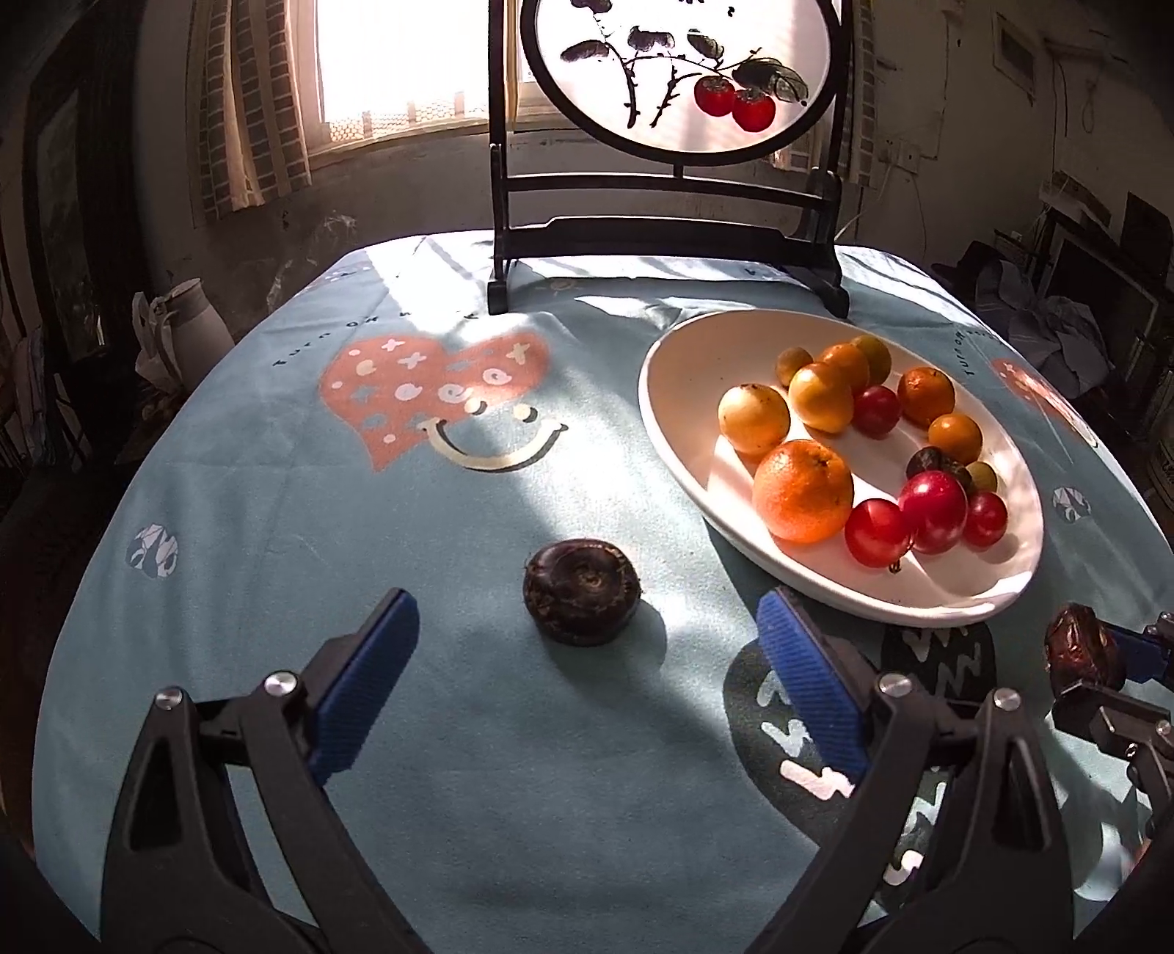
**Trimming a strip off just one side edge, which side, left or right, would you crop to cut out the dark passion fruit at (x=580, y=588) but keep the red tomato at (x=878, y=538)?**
Left

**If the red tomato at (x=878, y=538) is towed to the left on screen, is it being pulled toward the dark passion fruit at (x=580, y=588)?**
Yes

